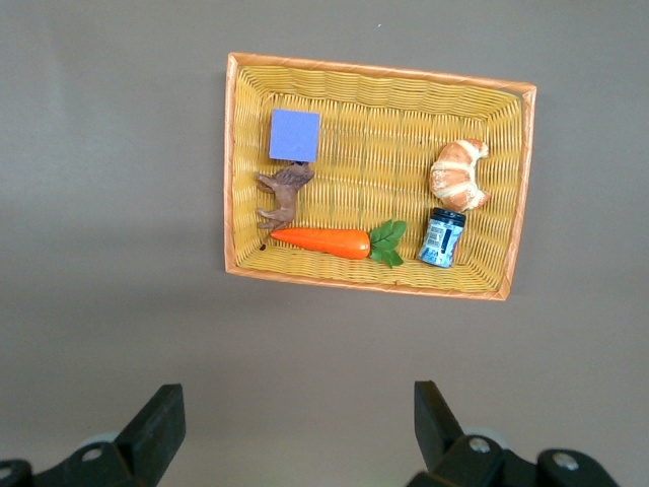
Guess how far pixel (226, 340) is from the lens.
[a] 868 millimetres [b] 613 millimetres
[b] 613 millimetres
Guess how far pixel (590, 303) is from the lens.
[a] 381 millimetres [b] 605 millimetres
[b] 605 millimetres
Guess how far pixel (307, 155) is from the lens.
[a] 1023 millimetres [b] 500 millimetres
[b] 500 millimetres
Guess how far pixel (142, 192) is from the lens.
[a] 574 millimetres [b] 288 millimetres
[a] 574 millimetres
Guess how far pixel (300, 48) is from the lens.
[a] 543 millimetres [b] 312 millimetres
[a] 543 millimetres
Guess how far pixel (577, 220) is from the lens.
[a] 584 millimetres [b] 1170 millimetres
[a] 584 millimetres
